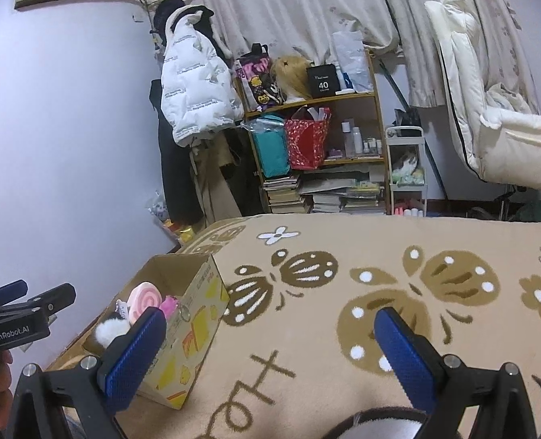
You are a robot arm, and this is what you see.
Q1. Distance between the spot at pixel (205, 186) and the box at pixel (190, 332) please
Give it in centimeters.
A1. 112 cm.

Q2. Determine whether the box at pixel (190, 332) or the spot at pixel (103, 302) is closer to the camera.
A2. The box at pixel (190, 332).

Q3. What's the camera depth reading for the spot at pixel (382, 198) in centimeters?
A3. 124 cm.

